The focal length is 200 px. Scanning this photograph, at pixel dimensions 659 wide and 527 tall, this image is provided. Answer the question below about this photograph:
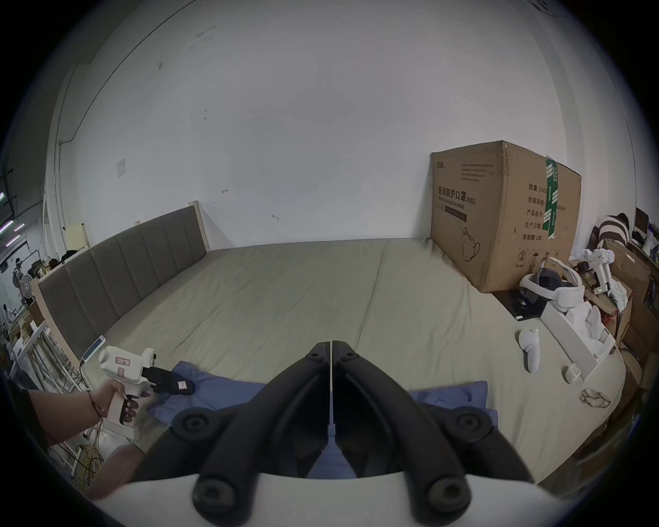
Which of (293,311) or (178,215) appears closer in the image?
(293,311)

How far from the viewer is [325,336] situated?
0.461 m

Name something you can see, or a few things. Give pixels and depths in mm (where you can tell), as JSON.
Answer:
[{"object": "white headset", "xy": [550, 284]}, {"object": "large cardboard box", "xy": [499, 214]}, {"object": "controller", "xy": [530, 348]}, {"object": "shirt", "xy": [220, 387], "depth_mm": 319}, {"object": "phone", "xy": [93, 348]}]

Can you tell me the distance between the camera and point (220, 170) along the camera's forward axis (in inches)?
40.67

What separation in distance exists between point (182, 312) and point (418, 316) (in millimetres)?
801

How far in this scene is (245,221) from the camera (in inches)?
45.96

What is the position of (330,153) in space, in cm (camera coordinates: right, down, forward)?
(0.5, -59.9, 94.8)

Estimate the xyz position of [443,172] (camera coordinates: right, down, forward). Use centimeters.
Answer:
(55.7, -44.2, 77.5)

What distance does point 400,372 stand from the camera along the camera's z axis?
1.116 feet

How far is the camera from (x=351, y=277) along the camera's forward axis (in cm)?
71.7

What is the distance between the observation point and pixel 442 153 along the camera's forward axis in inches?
29.34

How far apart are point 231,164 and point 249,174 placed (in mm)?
149

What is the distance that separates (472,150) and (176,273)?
5.156 ft

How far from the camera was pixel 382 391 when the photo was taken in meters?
0.061

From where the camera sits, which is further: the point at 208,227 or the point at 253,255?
the point at 208,227

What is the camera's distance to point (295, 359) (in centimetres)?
39.8

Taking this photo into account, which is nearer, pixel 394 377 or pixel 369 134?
pixel 394 377

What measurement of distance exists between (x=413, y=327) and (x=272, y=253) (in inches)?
32.05
